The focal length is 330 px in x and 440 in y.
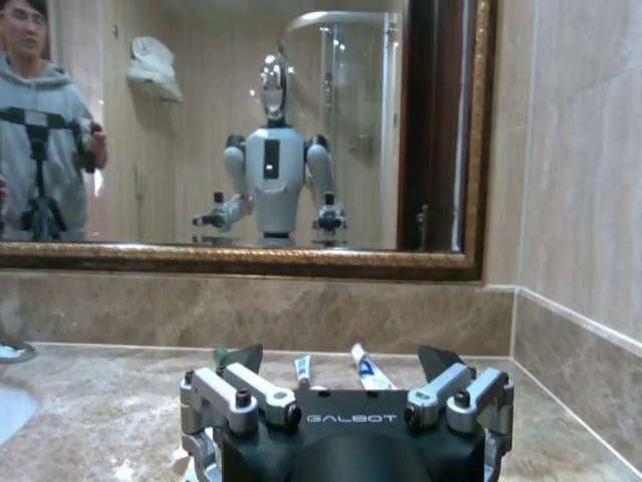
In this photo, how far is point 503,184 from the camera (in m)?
0.72

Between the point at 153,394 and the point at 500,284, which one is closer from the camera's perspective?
the point at 153,394

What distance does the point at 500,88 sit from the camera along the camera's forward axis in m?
0.71

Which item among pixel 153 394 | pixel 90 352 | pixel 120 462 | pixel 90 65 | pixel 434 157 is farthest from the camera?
pixel 90 65

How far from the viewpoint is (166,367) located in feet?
2.19

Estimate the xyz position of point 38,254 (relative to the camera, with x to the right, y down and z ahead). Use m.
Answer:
(-0.639, 0.011, 0.730)

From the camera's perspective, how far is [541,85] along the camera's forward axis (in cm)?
66.9

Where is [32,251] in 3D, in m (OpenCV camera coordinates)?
(-0.647, 0.005, 0.724)

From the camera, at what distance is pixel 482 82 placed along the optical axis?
0.69 meters

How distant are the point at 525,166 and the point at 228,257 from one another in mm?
668

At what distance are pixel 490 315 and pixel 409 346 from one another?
18.8 centimetres

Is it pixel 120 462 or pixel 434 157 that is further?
pixel 434 157

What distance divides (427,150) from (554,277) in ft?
4.08

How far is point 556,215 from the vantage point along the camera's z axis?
24.57 inches

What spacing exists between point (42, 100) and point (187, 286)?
135.0 cm

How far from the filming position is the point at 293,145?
5.080 feet

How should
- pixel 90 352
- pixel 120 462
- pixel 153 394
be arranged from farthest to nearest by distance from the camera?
pixel 90 352, pixel 153 394, pixel 120 462

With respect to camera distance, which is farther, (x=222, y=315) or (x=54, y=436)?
(x=222, y=315)

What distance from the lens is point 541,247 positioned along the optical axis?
666mm

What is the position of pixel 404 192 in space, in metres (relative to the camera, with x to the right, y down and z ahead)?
(0.457, -0.236, 1.852)

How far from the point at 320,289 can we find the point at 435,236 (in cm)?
115.4

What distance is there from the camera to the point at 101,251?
2.352 ft

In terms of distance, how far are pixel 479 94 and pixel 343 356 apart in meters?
0.52
